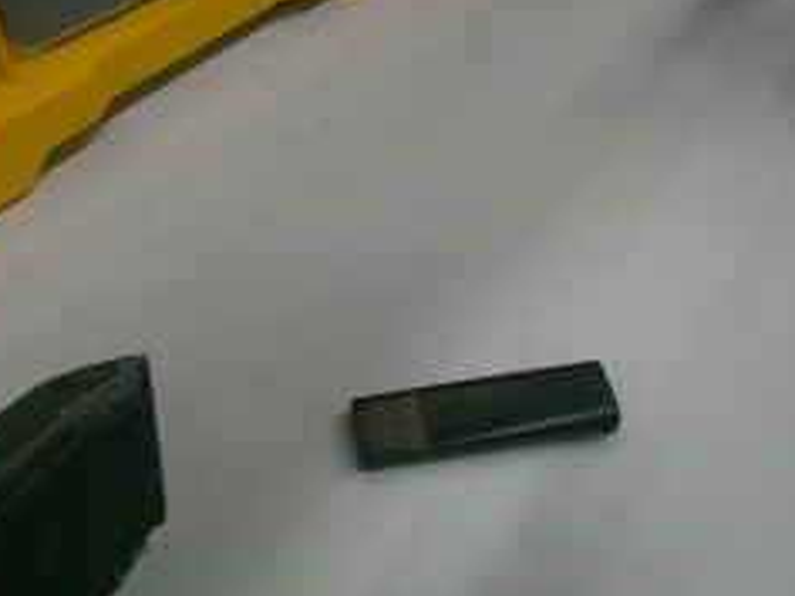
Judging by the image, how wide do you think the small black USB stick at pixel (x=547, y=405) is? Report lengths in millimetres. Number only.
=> 17
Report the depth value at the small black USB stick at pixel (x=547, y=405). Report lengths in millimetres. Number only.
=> 169
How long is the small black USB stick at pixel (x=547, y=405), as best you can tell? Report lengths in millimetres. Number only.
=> 60
